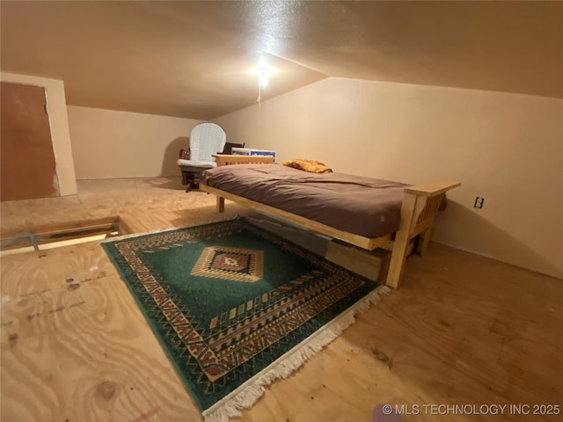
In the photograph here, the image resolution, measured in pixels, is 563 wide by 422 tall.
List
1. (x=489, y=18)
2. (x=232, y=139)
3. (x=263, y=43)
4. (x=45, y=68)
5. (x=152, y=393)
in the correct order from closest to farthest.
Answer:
(x=152, y=393)
(x=489, y=18)
(x=263, y=43)
(x=45, y=68)
(x=232, y=139)

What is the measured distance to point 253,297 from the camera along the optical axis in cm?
145

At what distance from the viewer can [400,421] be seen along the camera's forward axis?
2.82 ft

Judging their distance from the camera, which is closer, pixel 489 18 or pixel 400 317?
pixel 489 18

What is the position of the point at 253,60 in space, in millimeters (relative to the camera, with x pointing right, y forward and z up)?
(-294, 2660, 1601)

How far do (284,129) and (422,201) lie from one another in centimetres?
289

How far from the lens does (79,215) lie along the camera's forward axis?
2.48m

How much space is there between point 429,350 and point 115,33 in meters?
2.98

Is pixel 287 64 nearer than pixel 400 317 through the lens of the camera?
No

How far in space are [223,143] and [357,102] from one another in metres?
2.23

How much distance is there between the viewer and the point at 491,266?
216cm

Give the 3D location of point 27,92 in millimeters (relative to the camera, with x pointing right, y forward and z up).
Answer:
(-2777, 2742, 1294)

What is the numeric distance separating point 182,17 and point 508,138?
2.80 metres

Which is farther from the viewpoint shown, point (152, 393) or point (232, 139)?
point (232, 139)

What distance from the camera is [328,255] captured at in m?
1.94

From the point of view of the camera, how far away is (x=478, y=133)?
2.31 metres

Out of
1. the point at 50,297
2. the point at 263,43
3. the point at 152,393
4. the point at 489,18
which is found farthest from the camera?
the point at 263,43

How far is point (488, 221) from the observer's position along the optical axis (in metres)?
2.33

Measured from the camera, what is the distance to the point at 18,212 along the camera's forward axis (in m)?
2.47

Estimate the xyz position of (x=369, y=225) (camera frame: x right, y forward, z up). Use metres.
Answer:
(0.50, 1.42, -0.08)

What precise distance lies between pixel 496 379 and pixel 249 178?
1.96 m

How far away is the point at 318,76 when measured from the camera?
3287 millimetres

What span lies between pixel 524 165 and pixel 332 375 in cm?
242
